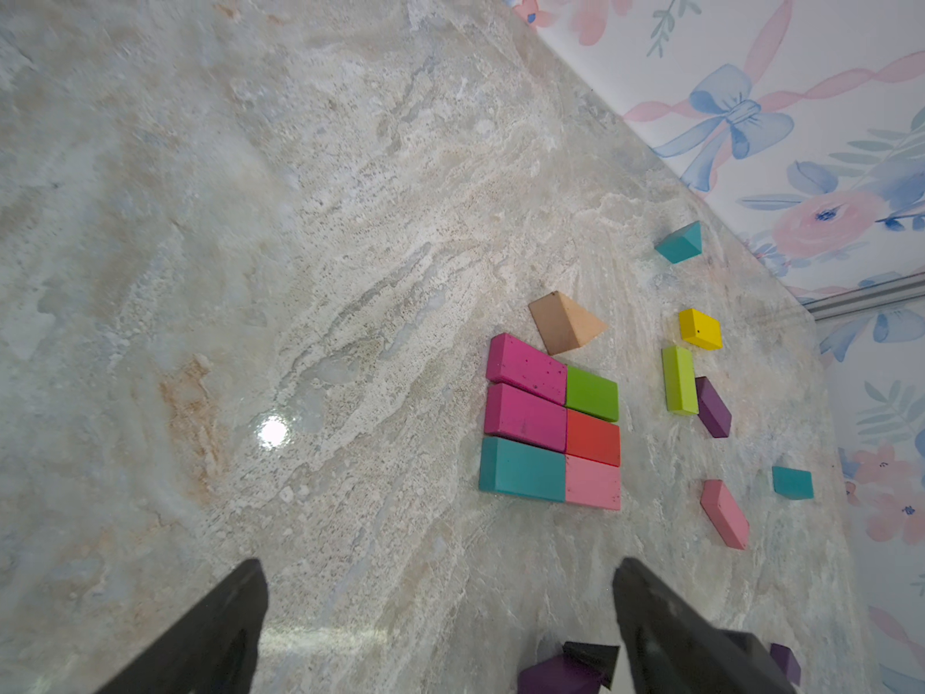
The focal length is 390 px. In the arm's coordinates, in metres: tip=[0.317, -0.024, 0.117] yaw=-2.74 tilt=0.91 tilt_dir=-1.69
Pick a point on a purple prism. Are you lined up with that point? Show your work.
Purple prism: pixel (714, 415)
Going straight down, the gripper lands at: (319, 527)
Error right in the picture ≈ 0.391 m
Error up in the picture ≈ 0.075 m
Picture right, in the arm's axes = (cos(yaw), sin(yaw)) = (cos(-2.74), sin(-2.74)) = (-0.920, -0.391)
Picture up, in the arm's axes = (-sin(yaw), cos(yaw)) = (0.391, -0.920)
Move = error right · picture right + error up · picture up = 0.391 · (-0.920, -0.391) + 0.075 · (0.391, -0.920) = (-0.330, -0.222) m
Goal = tip + move = (0.317, -0.024) + (-0.330, -0.222) = (-0.013, -0.246) m
Length of the move = √((-0.330)² + (-0.222)²) = 0.398 m
Lined up (within 0.02 m)? 0.398 ≥ 0.02, so no
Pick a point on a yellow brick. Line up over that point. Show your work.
Yellow brick: pixel (699, 326)
Going straight down, the gripper lands at: (319, 527)
Error right in the picture ≈ 0.383 m
Error up in the picture ≈ 0.162 m
Picture right, in the arm's axes = (cos(yaw), sin(yaw)) = (cos(-2.74), sin(-2.74)) = (-0.920, -0.391)
Picture up, in the arm's axes = (-sin(yaw), cos(yaw)) = (0.391, -0.920)
Move = error right · picture right + error up · picture up = 0.383 · (-0.920, -0.391) + 0.162 · (0.391, -0.920) = (-0.289, -0.299) m
Goal = tip + move = (0.317, -0.024) + (-0.289, -0.299) = (0.028, -0.323) m
Length of the move = √((-0.289)² + (-0.299)²) = 0.416 m
Lined up before the move (within 0.02 m)? 0.416 ≥ 0.02, so no
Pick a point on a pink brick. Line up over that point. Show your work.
Pink brick: pixel (522, 367)
Going straight down, the gripper lands at: (319, 527)
Error right in the picture ≈ 0.120 m
Error up in the picture ≈ 0.085 m
Picture right, in the arm's axes = (cos(yaw), sin(yaw)) = (cos(-2.74), sin(-2.74)) = (-0.920, -0.391)
Picture up, in the arm's axes = (-sin(yaw), cos(yaw)) = (0.391, -0.920)
Move = error right · picture right + error up · picture up = 0.120 · (-0.920, -0.391) + 0.085 · (0.391, -0.920) = (-0.077, -0.125) m
Goal = tip + move = (0.317, -0.024) + (-0.077, -0.125) = (0.240, -0.149) m
Length of the move = √((-0.077)² + (-0.125)²) = 0.147 m
Lined up before the move (within 0.02 m)? 0.147 ≥ 0.02, so no
